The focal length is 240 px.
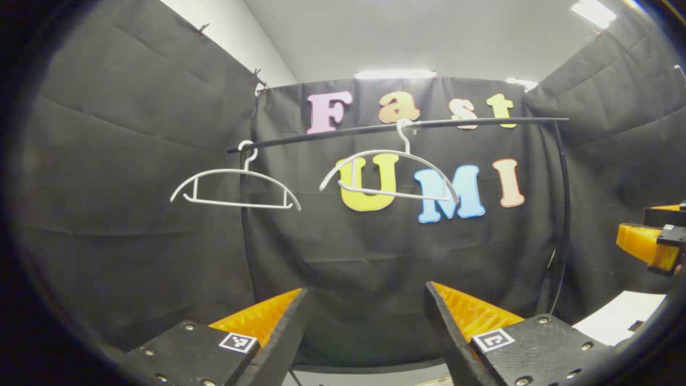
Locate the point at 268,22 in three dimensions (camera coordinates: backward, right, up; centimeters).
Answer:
(-201.4, -101.4, 236.0)

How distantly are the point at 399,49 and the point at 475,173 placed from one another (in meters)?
2.336

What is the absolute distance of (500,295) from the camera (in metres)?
0.817

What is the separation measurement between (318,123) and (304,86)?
385 mm

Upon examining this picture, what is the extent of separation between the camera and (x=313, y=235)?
1.139 meters

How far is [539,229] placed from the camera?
810 millimetres

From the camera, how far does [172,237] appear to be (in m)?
0.687

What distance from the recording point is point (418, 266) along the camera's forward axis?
100.1cm

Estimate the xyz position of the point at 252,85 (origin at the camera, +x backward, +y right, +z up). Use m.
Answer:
(-1.420, -0.686, 0.865)

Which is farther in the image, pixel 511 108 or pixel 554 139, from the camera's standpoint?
pixel 511 108

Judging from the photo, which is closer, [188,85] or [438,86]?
[188,85]

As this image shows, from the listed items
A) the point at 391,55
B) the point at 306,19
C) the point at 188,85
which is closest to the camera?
the point at 188,85

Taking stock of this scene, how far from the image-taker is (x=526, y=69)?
1.914m

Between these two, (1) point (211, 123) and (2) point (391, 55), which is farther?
(2) point (391, 55)

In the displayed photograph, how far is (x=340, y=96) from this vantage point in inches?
54.91

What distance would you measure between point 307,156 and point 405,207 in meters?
0.632

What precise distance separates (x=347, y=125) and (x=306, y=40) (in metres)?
2.079

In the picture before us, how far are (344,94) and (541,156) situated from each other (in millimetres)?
1287

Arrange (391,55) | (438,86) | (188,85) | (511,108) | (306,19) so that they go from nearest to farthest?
1. (188,85)
2. (511,108)
3. (438,86)
4. (306,19)
5. (391,55)

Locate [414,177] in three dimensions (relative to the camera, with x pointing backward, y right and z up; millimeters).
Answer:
(-1142, 366, 85)

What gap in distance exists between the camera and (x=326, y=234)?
113.1 cm

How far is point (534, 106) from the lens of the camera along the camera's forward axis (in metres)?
0.918

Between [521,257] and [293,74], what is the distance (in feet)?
12.165
